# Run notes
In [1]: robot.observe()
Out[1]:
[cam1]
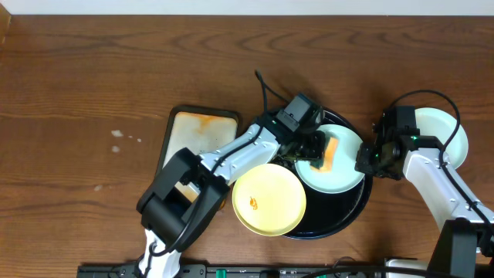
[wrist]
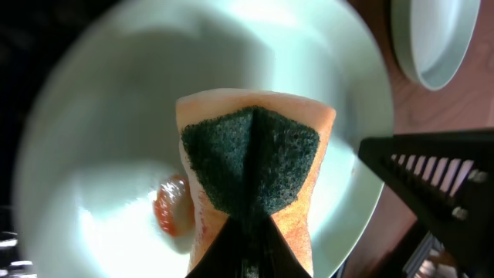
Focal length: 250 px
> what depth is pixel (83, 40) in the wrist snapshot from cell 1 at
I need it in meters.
0.091 m
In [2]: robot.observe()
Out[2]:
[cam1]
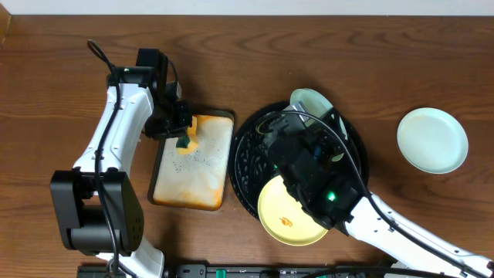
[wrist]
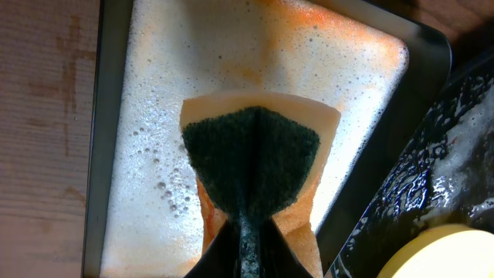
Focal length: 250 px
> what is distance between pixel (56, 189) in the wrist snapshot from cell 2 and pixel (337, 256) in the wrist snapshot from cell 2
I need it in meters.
0.251 m
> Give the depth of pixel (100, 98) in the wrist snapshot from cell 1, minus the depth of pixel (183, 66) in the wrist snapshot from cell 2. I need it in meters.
-0.057 m
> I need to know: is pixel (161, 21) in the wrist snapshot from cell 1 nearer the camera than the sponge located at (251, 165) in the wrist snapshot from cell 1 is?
No
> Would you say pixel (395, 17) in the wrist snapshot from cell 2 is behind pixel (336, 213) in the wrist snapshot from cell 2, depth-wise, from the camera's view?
No
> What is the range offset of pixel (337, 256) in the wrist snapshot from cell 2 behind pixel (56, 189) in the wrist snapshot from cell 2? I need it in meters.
0.070 m
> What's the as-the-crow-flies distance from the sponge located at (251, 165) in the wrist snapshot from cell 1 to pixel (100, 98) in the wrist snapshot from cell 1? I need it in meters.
0.067 m
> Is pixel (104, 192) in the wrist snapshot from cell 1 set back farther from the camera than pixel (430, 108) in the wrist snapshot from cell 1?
No
